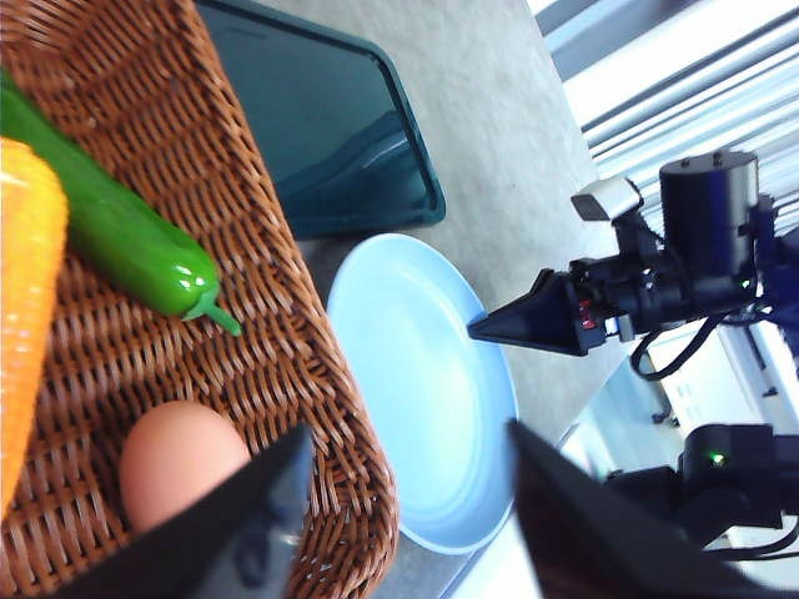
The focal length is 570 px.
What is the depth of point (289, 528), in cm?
10.7
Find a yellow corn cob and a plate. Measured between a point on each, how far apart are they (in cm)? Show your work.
Yellow corn cob: at (31, 300), depth ≈ 17.0 cm
Plate: at (425, 387), depth ≈ 39.1 cm
Gap in the image plane ≈ 13.6 cm
Depth gap = 39.1 − 17.0 = 22.1 cm
Distance = √(gap in the image plane² + depth gap²) = √(13.6² + 22.1²) = 25.9 cm
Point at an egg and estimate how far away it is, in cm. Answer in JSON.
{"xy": [181, 462], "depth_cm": 19.6}
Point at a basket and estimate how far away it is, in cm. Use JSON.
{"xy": [294, 337], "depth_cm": 24.4}
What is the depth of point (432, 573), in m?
0.34
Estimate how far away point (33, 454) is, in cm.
19.7
